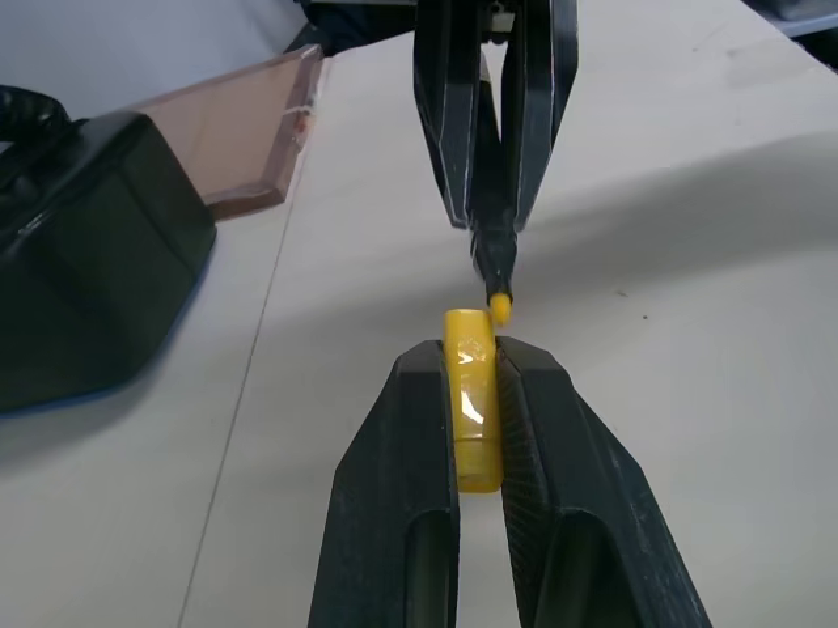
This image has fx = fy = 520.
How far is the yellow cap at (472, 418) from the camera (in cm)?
9.1
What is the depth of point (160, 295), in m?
0.328
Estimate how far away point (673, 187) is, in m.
0.303
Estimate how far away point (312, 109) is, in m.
0.533
